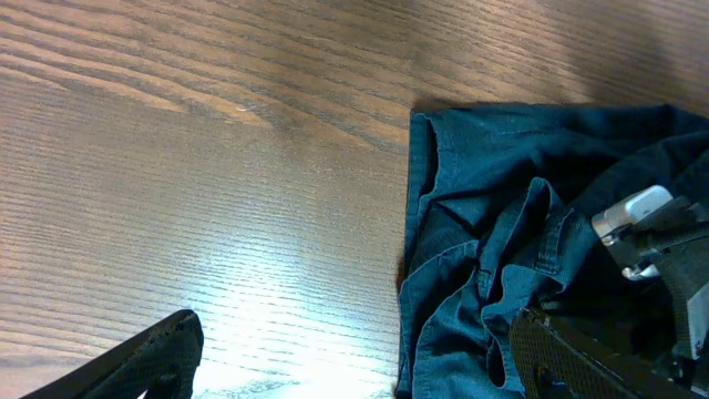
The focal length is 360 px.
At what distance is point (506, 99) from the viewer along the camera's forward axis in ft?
0.92

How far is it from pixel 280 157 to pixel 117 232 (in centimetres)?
12.3

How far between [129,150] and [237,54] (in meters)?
0.10

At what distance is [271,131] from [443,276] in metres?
0.16

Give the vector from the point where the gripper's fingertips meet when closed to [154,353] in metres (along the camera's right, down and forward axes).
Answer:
(-0.041, -0.002, -0.021)

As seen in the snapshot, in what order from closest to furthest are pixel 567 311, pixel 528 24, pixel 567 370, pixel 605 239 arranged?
pixel 567 370, pixel 605 239, pixel 567 311, pixel 528 24

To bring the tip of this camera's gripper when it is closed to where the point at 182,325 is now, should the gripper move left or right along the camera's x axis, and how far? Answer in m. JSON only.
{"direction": "left", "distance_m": 0.041}

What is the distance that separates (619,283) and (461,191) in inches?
4.50

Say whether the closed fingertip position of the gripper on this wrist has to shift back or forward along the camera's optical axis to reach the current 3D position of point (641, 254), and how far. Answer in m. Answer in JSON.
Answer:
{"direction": "forward", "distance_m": 0.086}

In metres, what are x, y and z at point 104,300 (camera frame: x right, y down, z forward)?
(-0.177, 0.070, 0.249)

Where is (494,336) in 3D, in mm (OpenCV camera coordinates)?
(95, 93, 246)

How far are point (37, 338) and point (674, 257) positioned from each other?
0.39 metres

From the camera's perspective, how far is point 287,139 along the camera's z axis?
0.851ft

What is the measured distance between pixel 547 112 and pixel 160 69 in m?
0.29

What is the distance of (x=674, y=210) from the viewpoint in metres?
0.18

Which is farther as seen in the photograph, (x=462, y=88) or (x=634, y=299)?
(x=462, y=88)

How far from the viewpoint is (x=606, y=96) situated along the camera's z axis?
0.965 ft

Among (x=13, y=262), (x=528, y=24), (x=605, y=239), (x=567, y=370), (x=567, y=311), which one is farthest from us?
(x=528, y=24)

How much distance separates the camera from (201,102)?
24.9cm

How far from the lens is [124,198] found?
0.809 feet

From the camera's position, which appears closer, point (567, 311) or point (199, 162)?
point (567, 311)

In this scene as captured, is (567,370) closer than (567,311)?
Yes

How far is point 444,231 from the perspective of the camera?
0.856ft

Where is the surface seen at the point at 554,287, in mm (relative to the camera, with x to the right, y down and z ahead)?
(131, 58, 237)

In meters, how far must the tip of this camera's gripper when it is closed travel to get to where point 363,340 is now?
0.20

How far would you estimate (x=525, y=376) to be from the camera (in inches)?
3.42

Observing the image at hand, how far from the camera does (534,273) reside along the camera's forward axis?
0.23 m
